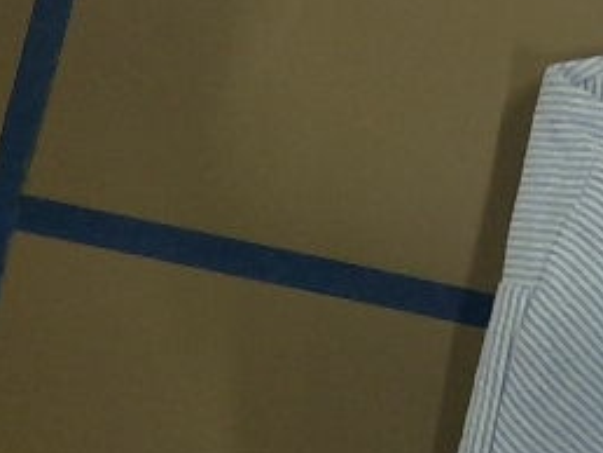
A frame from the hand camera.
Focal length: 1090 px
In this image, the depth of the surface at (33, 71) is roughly 31.1 cm.
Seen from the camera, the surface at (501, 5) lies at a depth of 30.8 cm.
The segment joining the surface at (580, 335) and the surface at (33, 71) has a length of 16.6 cm.
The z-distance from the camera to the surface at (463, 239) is 30.4 cm.
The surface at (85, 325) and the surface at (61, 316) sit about 0.7 cm from each other.
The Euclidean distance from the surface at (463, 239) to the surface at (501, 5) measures 6.8 cm.
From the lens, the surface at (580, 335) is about 29.4 cm away.
